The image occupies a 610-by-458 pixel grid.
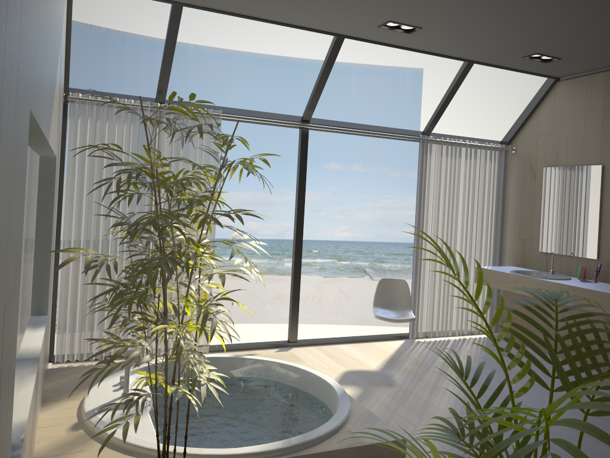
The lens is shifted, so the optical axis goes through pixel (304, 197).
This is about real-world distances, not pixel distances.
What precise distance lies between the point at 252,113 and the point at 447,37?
1.78m

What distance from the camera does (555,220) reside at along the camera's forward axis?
5285 millimetres

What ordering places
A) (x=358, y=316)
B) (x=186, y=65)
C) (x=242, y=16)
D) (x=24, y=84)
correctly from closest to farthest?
(x=24, y=84) < (x=242, y=16) < (x=186, y=65) < (x=358, y=316)

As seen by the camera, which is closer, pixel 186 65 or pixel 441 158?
pixel 441 158

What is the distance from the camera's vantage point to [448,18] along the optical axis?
12.6 feet

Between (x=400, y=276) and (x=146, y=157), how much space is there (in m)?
12.7

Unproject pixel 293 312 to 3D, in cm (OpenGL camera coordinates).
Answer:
(-11, -108, -495)

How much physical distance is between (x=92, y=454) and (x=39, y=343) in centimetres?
60

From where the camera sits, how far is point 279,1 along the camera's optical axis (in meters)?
3.69

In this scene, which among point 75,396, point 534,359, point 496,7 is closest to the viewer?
point 534,359

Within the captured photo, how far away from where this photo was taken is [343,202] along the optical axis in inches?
622

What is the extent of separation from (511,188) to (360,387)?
3092mm

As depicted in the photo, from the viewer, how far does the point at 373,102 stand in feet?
52.1

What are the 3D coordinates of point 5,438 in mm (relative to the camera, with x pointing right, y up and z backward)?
(-606, -487, -1065)

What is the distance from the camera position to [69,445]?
257 cm

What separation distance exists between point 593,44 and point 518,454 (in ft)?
14.0

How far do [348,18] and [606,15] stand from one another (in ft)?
5.83

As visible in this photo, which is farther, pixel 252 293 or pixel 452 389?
pixel 252 293

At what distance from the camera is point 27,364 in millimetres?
2331

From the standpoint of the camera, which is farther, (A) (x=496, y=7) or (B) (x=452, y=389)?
(B) (x=452, y=389)

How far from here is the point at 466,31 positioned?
4111 millimetres

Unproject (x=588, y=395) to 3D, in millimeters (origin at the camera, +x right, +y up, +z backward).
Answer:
(680, -475, -1264)

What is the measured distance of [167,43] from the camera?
4038 millimetres
